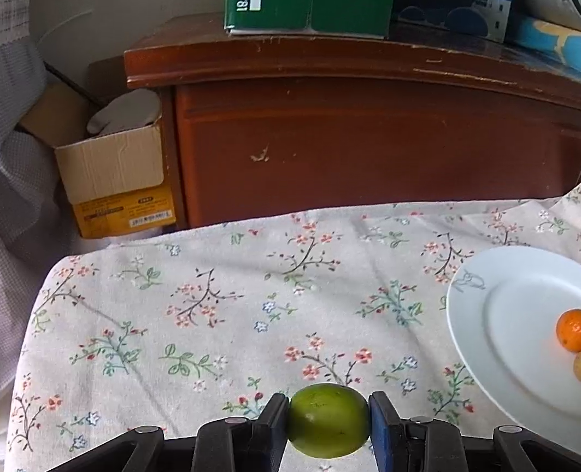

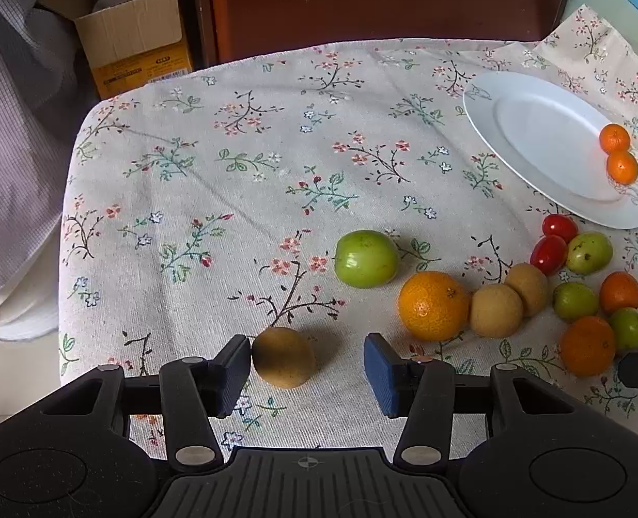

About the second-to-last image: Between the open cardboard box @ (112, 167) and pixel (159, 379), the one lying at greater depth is the open cardboard box @ (112, 167).
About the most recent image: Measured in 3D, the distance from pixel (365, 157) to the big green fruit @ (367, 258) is 10.5 centimeters.
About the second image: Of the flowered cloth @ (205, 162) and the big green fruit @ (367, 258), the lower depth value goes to the big green fruit.
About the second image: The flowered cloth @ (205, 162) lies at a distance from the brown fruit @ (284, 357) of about 15.6 centimeters.
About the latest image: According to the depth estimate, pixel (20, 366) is 46.2 centimeters from the camera.
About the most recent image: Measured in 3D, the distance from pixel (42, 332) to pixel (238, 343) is 54.6 centimeters.
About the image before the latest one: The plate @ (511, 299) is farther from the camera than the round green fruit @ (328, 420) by 15.7 centimeters.
